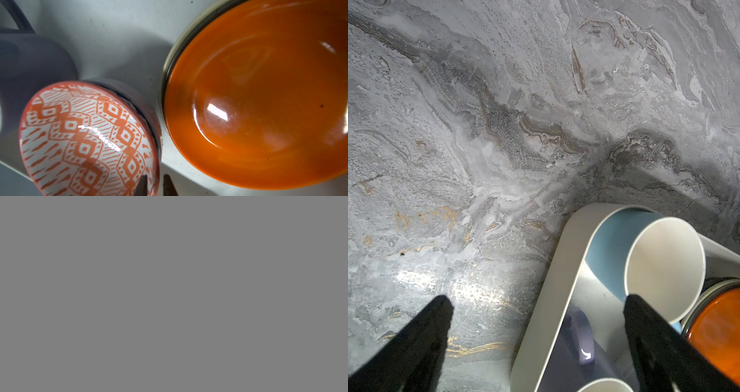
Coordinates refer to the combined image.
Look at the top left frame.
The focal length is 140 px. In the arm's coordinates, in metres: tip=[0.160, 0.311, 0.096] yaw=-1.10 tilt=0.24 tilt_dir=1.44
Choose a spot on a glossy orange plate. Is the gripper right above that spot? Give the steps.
Glossy orange plate: at (262, 92)
Where the gripper would land: (154, 182)
Offset right in the image ≈ 0.079 m
Offset up in the image ≈ 0.052 m
Image right, in the arm's axes = (cos(yaw), sin(yaw)) = (cos(-1.10), sin(-1.10)) = (0.454, -0.891)
Image up, in the arm's axes = (-sin(yaw), cos(yaw)) = (0.891, 0.454)
Move = offset right · image right + offset up · image up = 0.079 · (0.454, -0.891) + 0.052 · (0.891, 0.454) = (0.082, -0.047) m
Goal = tip + move = (0.160, 0.311) + (0.082, -0.047) = (0.242, 0.264) m
Length of the move = √(0.082² + (-0.047)²) = 0.095 m
Lined up (within 0.02 m)? 0.095 ≥ 0.02, so no
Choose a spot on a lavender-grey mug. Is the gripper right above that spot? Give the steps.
Lavender-grey mug: at (20, 67)
Where the gripper would land: (154, 182)
Offset right in the image ≈ -0.114 m
Offset up in the image ≈ 0.070 m
Image right, in the arm's axes = (cos(yaw), sin(yaw)) = (cos(-1.10), sin(-1.10)) = (0.454, -0.891)
Image up, in the arm's axes = (-sin(yaw), cos(yaw)) = (0.891, 0.454)
Move = offset right · image right + offset up · image up = -0.114 · (0.454, -0.891) + 0.070 · (0.891, 0.454) = (0.011, 0.133) m
Goal = tip + move = (0.160, 0.311) + (0.011, 0.133) = (0.171, 0.444) m
Length of the move = √(0.011² + 0.133²) = 0.133 m
Lined up (within 0.02 m)? 0.133 ≥ 0.02, so no
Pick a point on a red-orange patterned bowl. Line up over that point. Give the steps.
Red-orange patterned bowl: at (85, 151)
Where the gripper would land: (154, 182)
Offset right in the image ≈ -0.081 m
Offset up in the image ≈ -0.012 m (as if seen from straight overhead; perspective puts the point's pixel above the landing spot)
Image right, in the arm's axes = (cos(yaw), sin(yaw)) = (cos(-1.10), sin(-1.10)) = (0.454, -0.891)
Image up, in the arm's axes = (-sin(yaw), cos(yaw)) = (0.891, 0.454)
Move = offset right · image right + offset up · image up = -0.081 · (0.454, -0.891) + (-0.012) · (0.891, 0.454) = (-0.047, 0.067) m
Goal = tip + move = (0.160, 0.311) + (-0.047, 0.067) = (0.113, 0.378) m
Length of the move = √((-0.047)² + 0.067²) = 0.082 m
Lined up before the move (within 0.02 m)? 0.082 ≥ 0.02, so no
